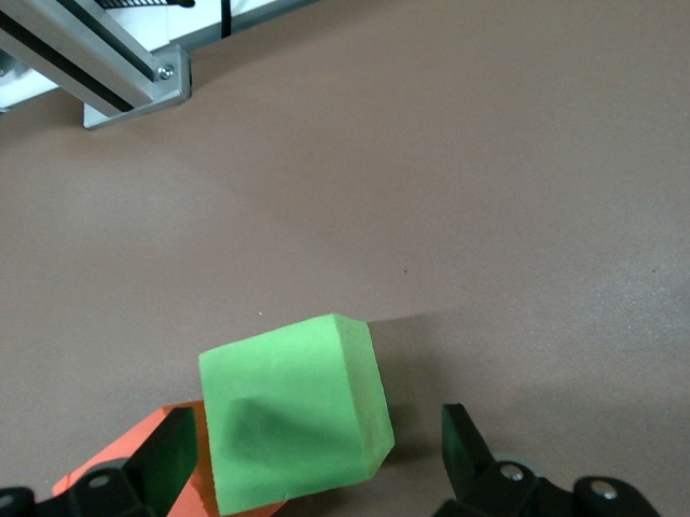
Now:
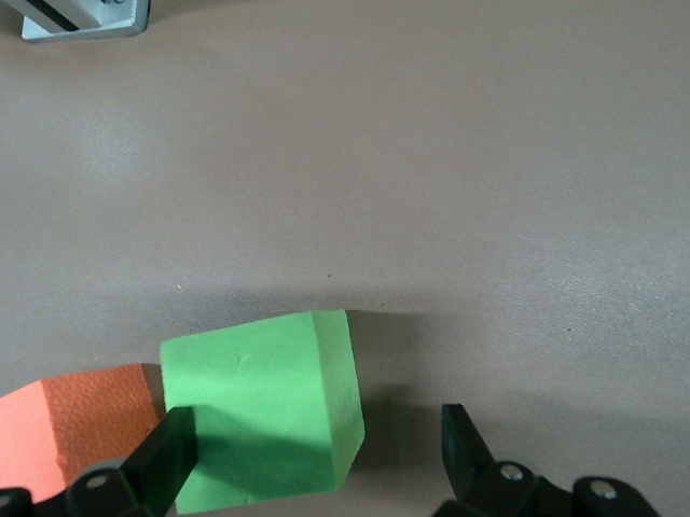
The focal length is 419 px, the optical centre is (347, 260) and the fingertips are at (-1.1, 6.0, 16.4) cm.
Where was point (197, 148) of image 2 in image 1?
[255, 185]
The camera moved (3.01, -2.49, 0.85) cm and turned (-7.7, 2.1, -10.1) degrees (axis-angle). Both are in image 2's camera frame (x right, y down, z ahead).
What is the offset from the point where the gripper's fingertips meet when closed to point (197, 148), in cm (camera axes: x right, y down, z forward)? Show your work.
Match in image 1: (255, 185)
Lens distortion: small
Corrected for the turn = (255, 185) rotated by (7.7, -2.1, 10.1) degrees = (256, 107)
Parallax in x = 256 − 197 = 59 px
Pixels from centre = 256 − 347 = -91 px
Depth = (focal length × move right − pixels from centre × move ahead) / parallax = (419 × 3.01 − (-91) × 0.85) / 59 = (1261.19 − (-77.35)) / 59 = 1338.54 / 59 = 22.7 cm
Right of the camera = (x − centre x) × depth / focal length = (197 − 347) × 22.7 / 419 = -8.1 cm
Down from the camera = (y − centre y) × depth / focal length = (148 − 260) × 22.7 / 419 = -6.1 cm
From the fingertips = (right, down, depth) − fingertips = (-8.1, -6.1, 22.7) − (-1.1, 6.0, 16.4) = (-7.0, -12.1, 6.3) cm
Is that point where the fingertips would close? no
